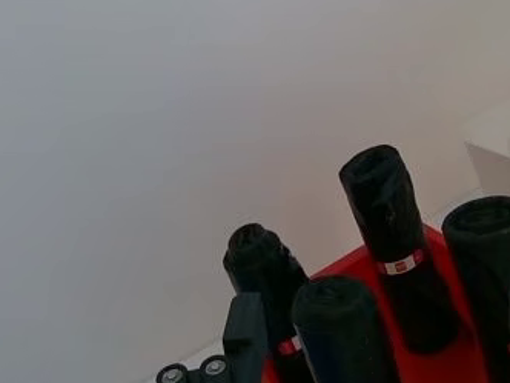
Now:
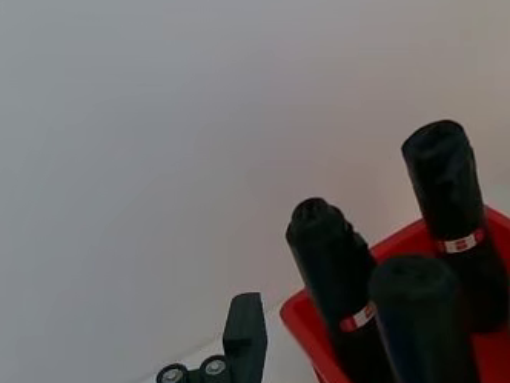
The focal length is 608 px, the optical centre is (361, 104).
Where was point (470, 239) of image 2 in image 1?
[409, 260]
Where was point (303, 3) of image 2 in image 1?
[250, 35]
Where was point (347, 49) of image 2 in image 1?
[296, 78]
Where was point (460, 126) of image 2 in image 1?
[395, 151]
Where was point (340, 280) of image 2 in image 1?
[276, 304]
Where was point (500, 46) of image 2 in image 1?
[448, 72]
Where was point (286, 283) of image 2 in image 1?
hidden
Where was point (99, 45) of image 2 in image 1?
[47, 79]
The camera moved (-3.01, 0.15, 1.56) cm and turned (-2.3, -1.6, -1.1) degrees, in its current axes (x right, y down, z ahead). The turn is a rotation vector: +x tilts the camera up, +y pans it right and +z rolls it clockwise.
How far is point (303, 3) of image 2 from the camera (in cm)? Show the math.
In image 1: (250, 35)
Lens distortion: small
With the camera's turn undone = (250, 35) rotated by (2.3, 1.6, 1.1) degrees = (268, 9)
Disparity in x = 268 - 303 = -35 px
Pixels from centre = 268 - 361 = -93 px
Depth = (focal length * move right - pixels from centre * move ahead) / disparity = (608 * (-3.01) - (-93) * 1.56) / (-35) = (-1830.08 - (-145.08)) / (-35) = -1685 / (-35) = 48.1 cm
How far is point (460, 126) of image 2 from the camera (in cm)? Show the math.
In image 1: (395, 151)
Lens distortion: small
With the camera's turn undone = (395, 151) rotated by (2.3, 1.6, 1.1) degrees = (411, 127)
Disparity in x = 411 - 460 = -49 px
Pixels from centre = 411 - 361 = 50 px
Depth = (focal length * move right - pixels from centre * move ahead) / disparity = (608 * (-3.01) - 50 * 1.56) / (-49) = (-1830.08 - 78) / (-49) = -1908.08 / (-49) = 38.9 cm
